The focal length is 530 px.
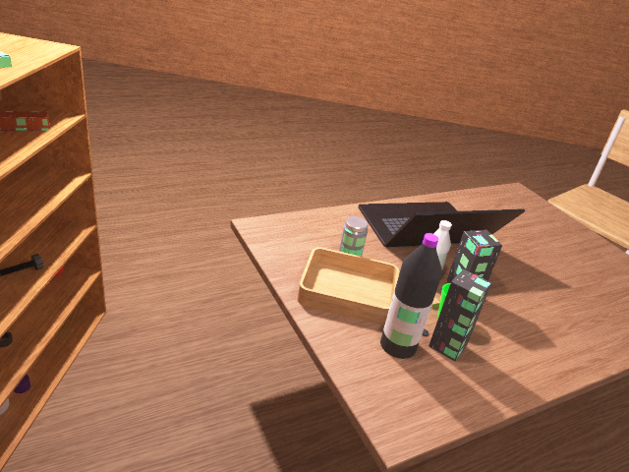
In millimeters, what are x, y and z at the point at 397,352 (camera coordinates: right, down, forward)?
(193, 269, 1218)

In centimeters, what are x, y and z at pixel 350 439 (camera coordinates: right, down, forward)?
(12.0, 66.7, 173.9)

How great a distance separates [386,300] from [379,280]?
83mm

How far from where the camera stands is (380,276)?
147.5 cm

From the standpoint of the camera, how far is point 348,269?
1.485 meters

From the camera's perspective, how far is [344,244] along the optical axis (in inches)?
58.36

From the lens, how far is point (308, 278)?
142.7 cm

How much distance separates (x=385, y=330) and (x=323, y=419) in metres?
0.705

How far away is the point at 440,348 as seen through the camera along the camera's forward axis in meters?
1.253

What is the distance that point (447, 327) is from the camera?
121.8 cm

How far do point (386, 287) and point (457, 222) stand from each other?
292 millimetres

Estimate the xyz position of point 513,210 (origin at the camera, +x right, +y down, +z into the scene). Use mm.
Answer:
(575, -72, 1512)

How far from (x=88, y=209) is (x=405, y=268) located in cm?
119.4

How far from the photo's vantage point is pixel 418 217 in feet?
4.707

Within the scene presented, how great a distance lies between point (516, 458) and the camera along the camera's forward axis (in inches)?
69.25

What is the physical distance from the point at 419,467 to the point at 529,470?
0.377m

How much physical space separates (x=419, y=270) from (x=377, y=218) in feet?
2.104

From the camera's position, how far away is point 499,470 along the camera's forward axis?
171.3 cm
